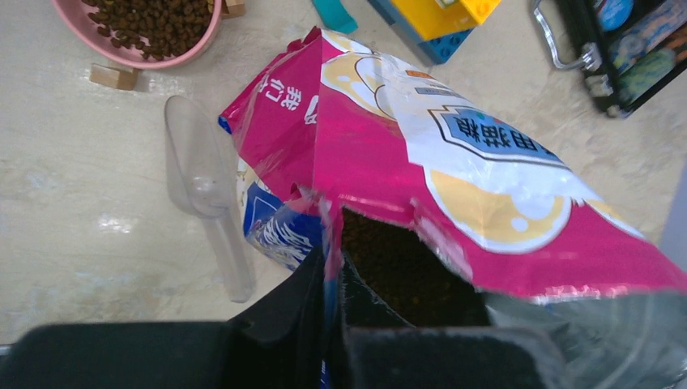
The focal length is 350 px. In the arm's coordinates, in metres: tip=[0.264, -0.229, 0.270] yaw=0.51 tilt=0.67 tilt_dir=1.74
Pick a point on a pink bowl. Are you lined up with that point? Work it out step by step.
Pink bowl: at (138, 24)
Spot straight below the gripper: (280, 170)
Offset right in the picture: about -0.119 m
Offset up in the picture: about 0.135 m
Picture right, in the arm's axes = (cos(yaw), sin(yaw)) = (cos(0.51), sin(0.51)) = (0.873, 0.488)
Picture up, in the arm's axes = (-sin(yaw), cos(yaw)) = (-0.488, 0.873)
Move = offset right * picture right + offset up * picture up = -0.119 * (0.873, 0.488) + 0.135 * (-0.488, 0.873) = (-0.170, 0.060) m
Goal = tip + move = (0.264, -0.229) + (-0.170, 0.060) = (0.094, -0.169) m
Distance to move = sqrt((-0.170)^2 + 0.060^2) = 0.180 m
Lined up (within 0.02 m)? 0.180 >= 0.02, so no
